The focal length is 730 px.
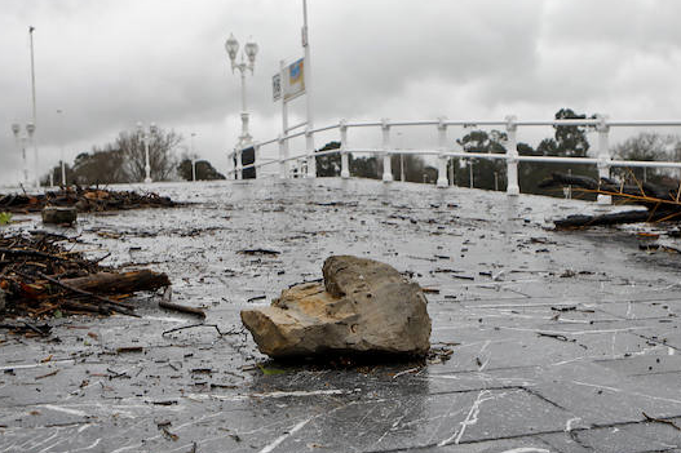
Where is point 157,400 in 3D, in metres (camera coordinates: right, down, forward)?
(-0.74, 0.71, 3.01)

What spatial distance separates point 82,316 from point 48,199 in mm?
8145

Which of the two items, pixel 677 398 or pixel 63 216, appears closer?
pixel 677 398

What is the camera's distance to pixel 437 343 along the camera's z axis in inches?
159

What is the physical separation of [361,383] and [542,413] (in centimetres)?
85

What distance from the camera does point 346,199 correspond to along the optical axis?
1455cm

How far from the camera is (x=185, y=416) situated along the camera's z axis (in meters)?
2.80

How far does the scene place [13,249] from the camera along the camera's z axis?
5.19 meters

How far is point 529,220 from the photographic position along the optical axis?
11.0 meters

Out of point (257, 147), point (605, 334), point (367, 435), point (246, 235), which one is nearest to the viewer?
point (367, 435)

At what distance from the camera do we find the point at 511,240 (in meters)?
8.84

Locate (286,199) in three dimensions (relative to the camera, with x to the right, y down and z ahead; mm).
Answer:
(-1046, -522, 14560)

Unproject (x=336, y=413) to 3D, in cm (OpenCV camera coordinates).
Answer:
(-1, 73, 280)

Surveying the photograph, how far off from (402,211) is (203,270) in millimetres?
6079

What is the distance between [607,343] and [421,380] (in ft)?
4.48

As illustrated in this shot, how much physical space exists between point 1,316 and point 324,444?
297 cm

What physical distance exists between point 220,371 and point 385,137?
16458 mm

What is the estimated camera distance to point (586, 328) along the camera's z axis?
4.44 m

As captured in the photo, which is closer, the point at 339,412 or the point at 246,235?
the point at 339,412

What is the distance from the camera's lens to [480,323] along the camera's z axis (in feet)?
15.1

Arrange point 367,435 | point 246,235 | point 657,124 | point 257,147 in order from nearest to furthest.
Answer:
point 367,435 < point 246,235 < point 657,124 < point 257,147

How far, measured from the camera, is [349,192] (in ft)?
53.7

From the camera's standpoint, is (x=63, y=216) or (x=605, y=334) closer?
(x=605, y=334)
